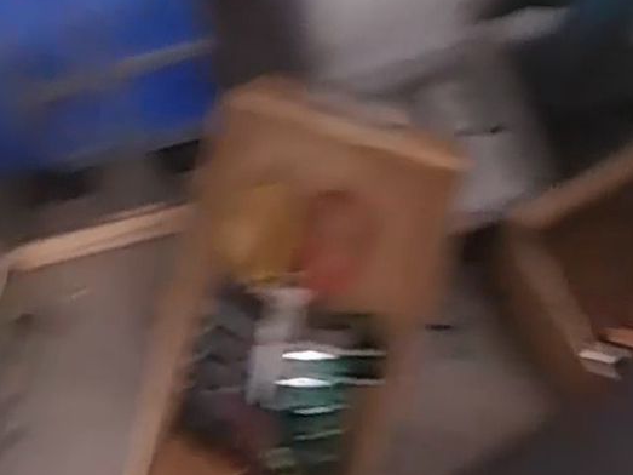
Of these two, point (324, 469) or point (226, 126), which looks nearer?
point (226, 126)

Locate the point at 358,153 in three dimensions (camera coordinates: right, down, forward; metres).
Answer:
(0.038, -0.077, 0.880)

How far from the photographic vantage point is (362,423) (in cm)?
93.5

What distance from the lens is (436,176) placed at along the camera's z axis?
86.9cm

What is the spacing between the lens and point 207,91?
0.917m

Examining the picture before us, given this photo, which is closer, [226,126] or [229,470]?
[226,126]

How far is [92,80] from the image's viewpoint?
33.53 inches

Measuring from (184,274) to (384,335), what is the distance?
0.197 meters

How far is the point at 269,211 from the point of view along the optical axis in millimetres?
910

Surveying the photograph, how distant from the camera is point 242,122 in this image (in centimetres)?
85.7

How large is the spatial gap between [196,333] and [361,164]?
22.0cm

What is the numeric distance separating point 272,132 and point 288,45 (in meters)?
0.092

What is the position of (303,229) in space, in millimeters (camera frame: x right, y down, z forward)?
(-13, -8, 921)

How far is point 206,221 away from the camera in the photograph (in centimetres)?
89.7

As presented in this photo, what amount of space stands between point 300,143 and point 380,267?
0.140m

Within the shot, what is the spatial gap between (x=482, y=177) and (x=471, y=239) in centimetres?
9.6

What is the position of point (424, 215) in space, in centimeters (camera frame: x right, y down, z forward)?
(9.8, -2.1, 88.6)

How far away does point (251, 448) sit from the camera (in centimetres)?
96.6

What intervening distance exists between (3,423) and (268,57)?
1.338 feet

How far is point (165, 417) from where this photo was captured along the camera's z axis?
36.36 inches
